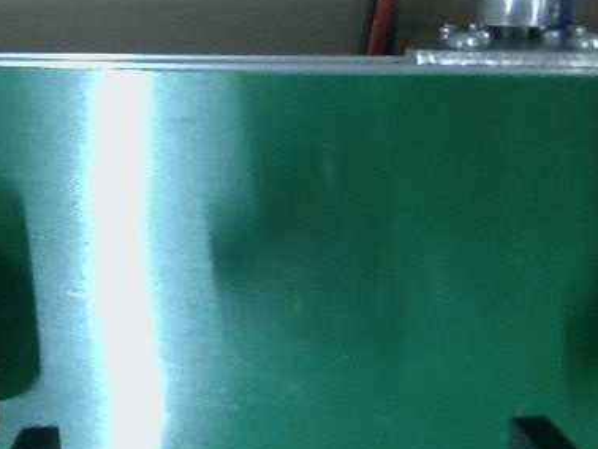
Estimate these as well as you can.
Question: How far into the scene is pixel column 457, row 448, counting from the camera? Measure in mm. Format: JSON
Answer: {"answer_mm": 182}

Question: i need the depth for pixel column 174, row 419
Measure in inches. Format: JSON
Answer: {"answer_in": 7.6}

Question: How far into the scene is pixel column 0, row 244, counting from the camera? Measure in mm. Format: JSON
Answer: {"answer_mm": 186}

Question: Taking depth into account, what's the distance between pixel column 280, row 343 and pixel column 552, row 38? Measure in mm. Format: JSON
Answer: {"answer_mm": 95}

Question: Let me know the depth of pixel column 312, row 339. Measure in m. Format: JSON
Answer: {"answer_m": 0.179}

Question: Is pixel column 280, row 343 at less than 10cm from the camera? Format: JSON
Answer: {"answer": false}

